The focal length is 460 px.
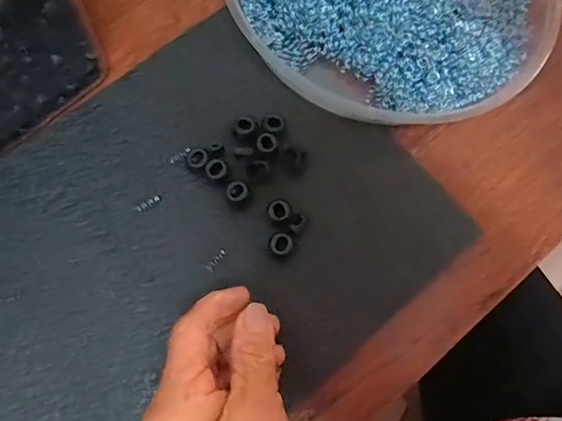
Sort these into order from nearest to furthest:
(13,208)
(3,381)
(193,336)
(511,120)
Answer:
(193,336), (3,381), (13,208), (511,120)

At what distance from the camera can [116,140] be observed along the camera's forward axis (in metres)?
0.314

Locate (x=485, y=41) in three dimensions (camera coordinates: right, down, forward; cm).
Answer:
(13.7, -11.3, 30.3)

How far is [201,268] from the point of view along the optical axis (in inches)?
11.46

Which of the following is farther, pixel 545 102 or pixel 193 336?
pixel 545 102

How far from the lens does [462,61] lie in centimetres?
30.3

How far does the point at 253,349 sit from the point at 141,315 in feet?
0.308

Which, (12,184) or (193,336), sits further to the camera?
(12,184)

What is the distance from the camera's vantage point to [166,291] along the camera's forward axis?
28.8 cm

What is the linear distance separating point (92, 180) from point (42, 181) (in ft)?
0.107

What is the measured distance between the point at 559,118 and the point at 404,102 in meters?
0.127

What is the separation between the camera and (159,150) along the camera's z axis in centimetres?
31.0

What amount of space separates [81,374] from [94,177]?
0.409ft

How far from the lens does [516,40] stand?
0.313 m

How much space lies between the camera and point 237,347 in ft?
0.736

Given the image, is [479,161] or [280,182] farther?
[479,161]

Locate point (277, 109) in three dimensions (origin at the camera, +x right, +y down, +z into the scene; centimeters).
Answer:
(-0.3, -7.0, 31.8)

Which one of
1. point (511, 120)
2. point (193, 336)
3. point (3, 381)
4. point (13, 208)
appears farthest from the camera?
point (511, 120)

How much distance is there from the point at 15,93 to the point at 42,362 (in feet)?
0.542

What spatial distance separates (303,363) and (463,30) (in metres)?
0.240

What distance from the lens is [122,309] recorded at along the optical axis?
284 mm

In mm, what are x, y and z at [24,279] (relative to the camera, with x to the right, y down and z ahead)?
(-162, 44, 291)

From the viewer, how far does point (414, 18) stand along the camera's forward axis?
30.8cm
